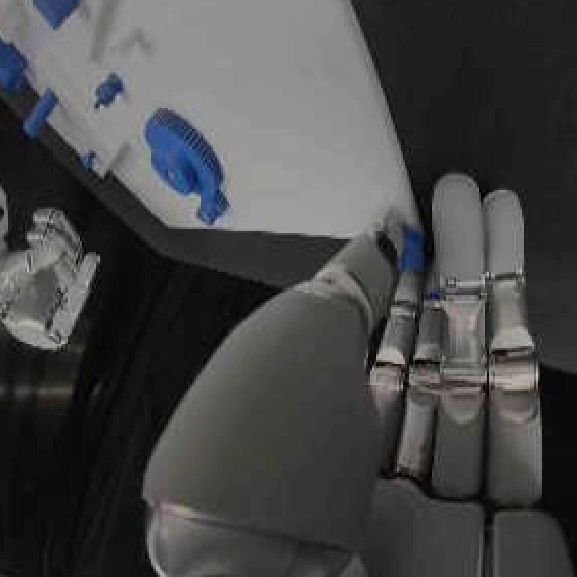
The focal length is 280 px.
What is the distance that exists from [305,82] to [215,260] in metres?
0.344

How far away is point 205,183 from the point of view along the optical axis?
18.0 centimetres

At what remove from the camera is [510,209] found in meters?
0.081

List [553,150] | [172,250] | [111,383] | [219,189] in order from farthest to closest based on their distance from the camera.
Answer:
[111,383], [172,250], [219,189], [553,150]

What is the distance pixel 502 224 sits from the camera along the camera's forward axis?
8.2 centimetres

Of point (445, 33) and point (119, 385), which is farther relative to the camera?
point (119, 385)

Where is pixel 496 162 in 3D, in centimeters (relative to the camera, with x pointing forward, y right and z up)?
(7.8, 7.3, 3.9)

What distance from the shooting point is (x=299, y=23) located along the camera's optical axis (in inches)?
3.13

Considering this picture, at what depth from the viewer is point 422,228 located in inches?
4.92

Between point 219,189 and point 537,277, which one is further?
point 219,189

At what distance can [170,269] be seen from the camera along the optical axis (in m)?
1.374

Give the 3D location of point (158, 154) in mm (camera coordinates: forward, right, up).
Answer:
(169, -88, 71)

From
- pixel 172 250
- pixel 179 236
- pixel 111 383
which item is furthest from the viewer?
pixel 111 383

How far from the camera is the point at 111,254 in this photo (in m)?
1.128

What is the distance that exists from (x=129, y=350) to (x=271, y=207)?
1.383m

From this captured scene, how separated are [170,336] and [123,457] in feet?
1.614

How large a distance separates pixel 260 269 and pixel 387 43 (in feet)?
0.892

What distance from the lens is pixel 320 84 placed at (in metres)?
0.095

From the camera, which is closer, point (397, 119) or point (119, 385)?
point (397, 119)

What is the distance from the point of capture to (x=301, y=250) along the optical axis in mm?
229

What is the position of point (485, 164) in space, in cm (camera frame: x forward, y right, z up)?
(8.1, 7.1, 3.9)

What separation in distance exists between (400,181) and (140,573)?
1251mm
